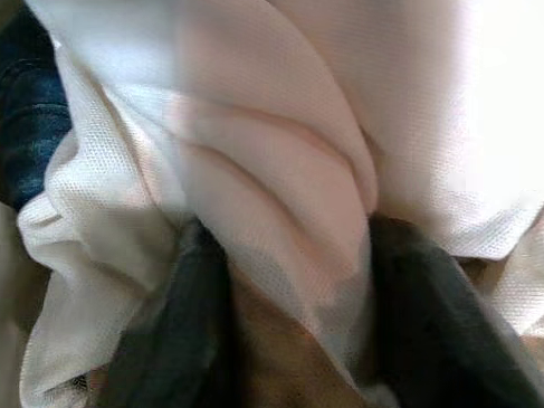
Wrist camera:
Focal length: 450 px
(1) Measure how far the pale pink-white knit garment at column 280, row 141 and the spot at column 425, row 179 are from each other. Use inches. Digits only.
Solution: 1.1
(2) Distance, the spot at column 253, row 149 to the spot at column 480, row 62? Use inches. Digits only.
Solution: 1.6
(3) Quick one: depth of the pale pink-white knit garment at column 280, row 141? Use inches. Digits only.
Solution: 2.8
